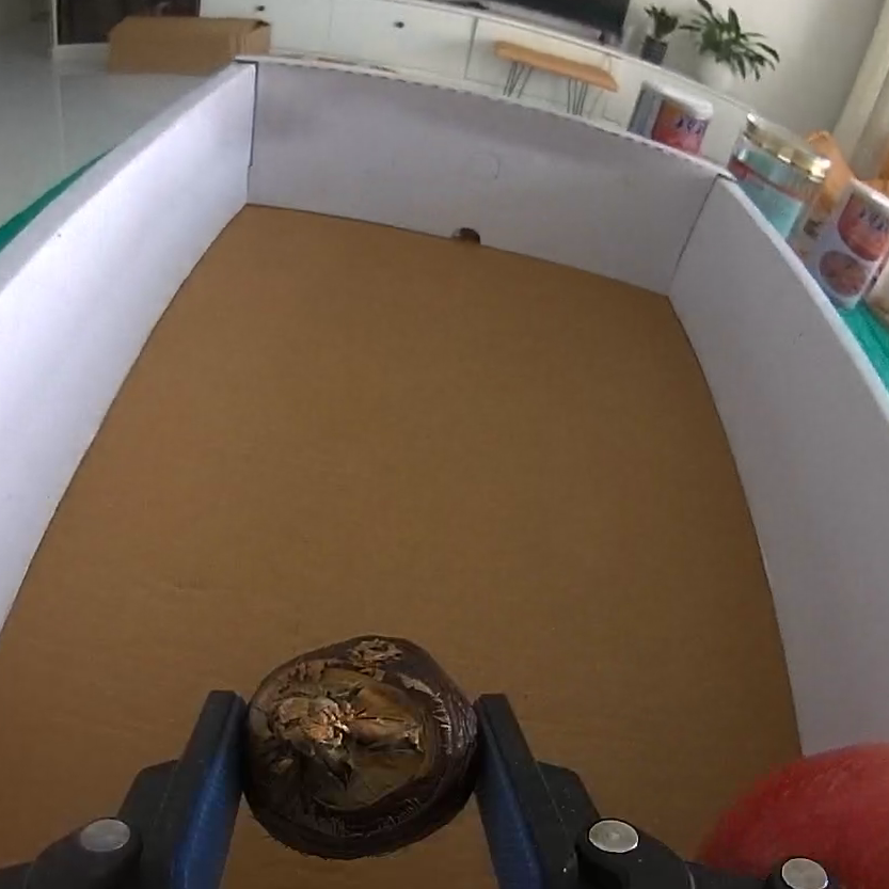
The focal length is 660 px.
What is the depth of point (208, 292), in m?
0.304
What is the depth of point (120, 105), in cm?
197.1
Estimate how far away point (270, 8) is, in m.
2.091
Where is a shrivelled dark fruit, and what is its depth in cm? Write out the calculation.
Pixel: (359, 728)
Edge pixels: (248, 747), (475, 747)
Size in the image = 475 - 248 = 227 px
True size ≈ 3.7 cm
Depth = focal length × true size / size in the image = 660 × 3.7 / 227 = 10.8 cm
